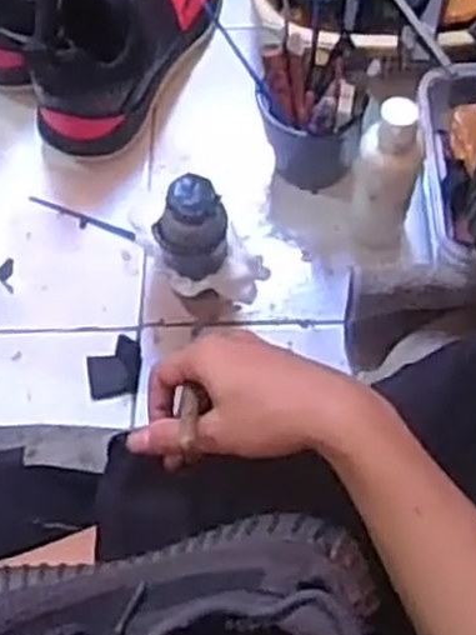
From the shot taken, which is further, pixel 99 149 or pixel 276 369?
pixel 99 149

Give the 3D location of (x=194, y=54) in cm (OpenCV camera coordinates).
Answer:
(-4.1, -24.3, 85.2)

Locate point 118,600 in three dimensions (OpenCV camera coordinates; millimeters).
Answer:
(-59, 141, 492)

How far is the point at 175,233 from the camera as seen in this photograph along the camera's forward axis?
627 mm

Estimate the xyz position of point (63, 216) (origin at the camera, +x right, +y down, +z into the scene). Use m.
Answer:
(-0.148, -0.086, 0.804)

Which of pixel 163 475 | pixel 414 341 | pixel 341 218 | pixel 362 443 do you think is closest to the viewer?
pixel 362 443

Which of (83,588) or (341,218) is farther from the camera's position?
(341,218)

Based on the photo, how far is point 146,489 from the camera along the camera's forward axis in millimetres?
586

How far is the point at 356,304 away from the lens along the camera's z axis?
691 mm

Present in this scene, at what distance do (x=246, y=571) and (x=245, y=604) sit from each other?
0.084 feet

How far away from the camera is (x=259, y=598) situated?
46.3 centimetres

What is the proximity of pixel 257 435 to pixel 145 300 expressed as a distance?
0.282m

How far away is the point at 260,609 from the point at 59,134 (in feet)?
1.528

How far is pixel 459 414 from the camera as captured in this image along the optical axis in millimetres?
546

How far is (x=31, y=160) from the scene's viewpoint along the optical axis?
2.731ft

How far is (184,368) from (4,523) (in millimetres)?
166

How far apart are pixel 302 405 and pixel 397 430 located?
0.170ft

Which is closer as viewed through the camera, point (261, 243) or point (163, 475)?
point (163, 475)

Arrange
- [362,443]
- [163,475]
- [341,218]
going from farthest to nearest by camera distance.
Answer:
[341,218] > [163,475] > [362,443]

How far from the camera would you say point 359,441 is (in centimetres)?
49.1

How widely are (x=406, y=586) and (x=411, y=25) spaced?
0.449m

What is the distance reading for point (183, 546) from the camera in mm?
525

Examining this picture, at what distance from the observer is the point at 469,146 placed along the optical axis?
0.719 m
